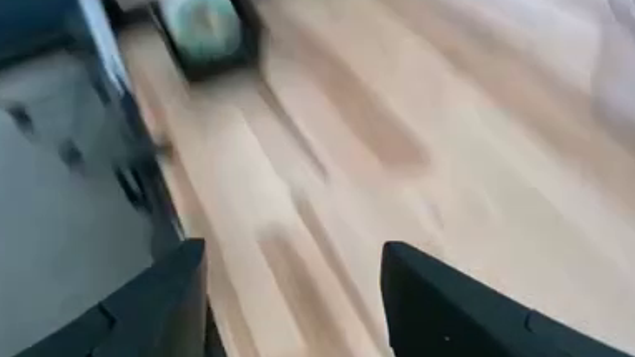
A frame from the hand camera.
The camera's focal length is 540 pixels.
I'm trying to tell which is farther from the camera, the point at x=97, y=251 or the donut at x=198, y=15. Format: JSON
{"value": "point at x=97, y=251"}

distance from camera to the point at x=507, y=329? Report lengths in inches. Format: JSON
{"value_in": 2.9}

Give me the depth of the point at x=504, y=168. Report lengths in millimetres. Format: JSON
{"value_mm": 502}

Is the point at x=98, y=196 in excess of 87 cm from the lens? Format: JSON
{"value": true}

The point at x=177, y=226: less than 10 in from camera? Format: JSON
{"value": false}

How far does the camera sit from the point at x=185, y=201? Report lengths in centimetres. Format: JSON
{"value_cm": 50.6}

